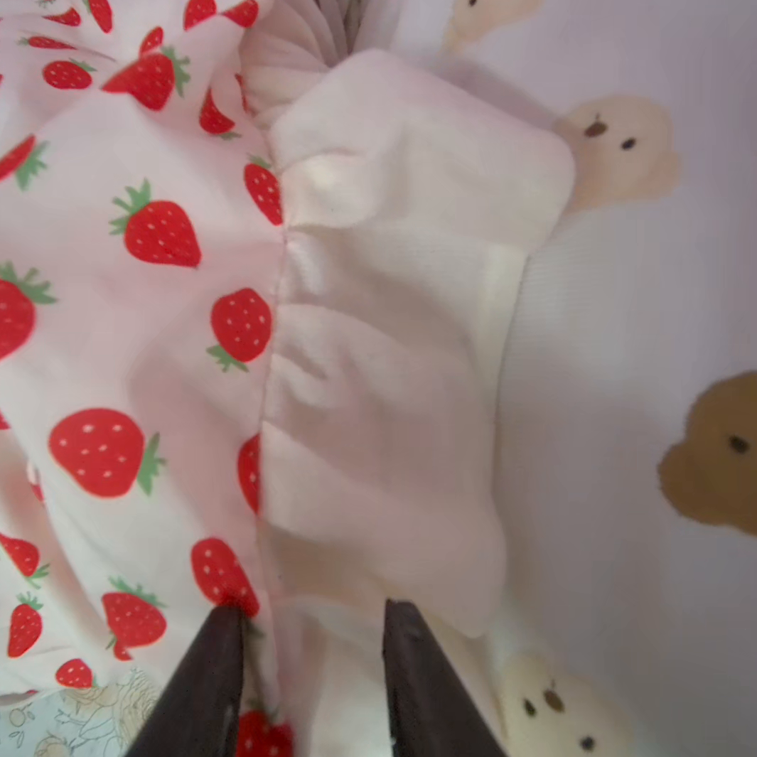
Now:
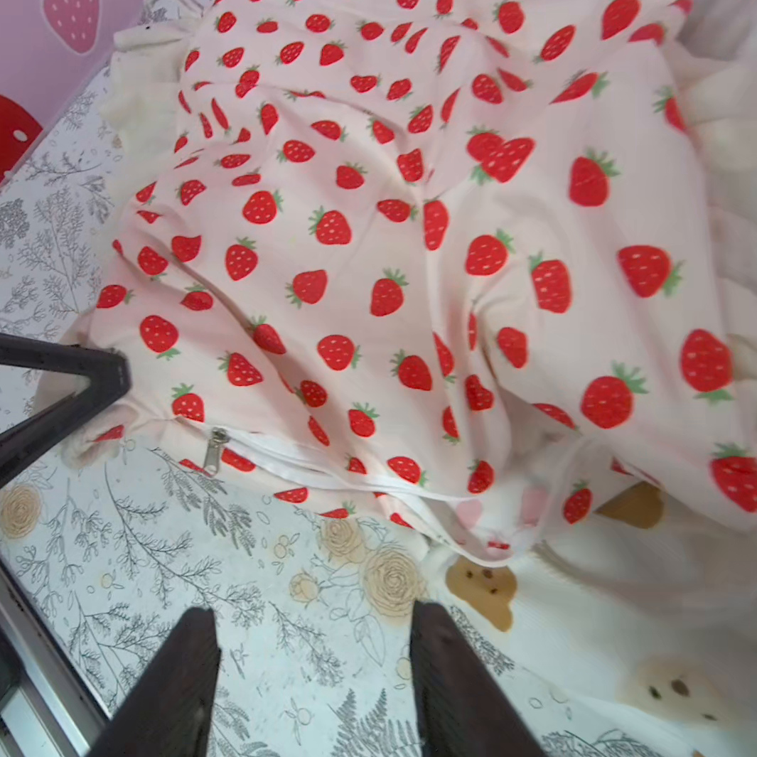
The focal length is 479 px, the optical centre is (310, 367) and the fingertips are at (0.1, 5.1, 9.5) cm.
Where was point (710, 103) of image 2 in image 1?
[309, 131]
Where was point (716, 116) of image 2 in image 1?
[315, 149]
